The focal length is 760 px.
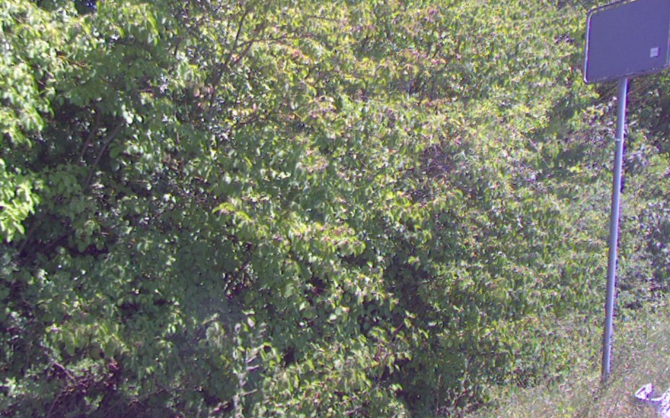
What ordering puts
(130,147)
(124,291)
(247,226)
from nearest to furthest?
(247,226), (130,147), (124,291)

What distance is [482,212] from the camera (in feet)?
20.2

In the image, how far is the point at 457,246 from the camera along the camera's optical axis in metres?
6.03

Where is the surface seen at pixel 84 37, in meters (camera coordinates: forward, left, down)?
(4.93, 1.70, -1.13)

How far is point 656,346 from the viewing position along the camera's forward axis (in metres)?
8.26

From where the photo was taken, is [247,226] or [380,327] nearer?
[247,226]

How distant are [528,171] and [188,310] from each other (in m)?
3.44

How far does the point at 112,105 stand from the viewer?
5059 mm

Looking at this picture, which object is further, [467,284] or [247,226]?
[467,284]

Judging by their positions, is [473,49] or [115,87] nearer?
[115,87]

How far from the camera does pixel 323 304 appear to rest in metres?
5.86

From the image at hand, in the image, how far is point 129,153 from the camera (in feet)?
17.3

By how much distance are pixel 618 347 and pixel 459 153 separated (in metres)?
3.44

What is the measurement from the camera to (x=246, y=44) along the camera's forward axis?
5.39 meters

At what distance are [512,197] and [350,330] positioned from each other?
2147 millimetres

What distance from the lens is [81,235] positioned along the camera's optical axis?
17.3 ft

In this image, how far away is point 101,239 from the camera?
17.1 ft

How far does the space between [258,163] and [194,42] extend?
4.01ft

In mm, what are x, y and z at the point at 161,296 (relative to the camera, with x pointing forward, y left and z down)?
(4749, 1118, 539)

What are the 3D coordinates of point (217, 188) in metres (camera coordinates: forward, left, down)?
(4.70, 0.74, -0.12)

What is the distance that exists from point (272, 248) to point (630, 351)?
206 inches

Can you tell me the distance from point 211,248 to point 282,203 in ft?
2.51

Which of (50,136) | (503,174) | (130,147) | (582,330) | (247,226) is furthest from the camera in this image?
(582,330)
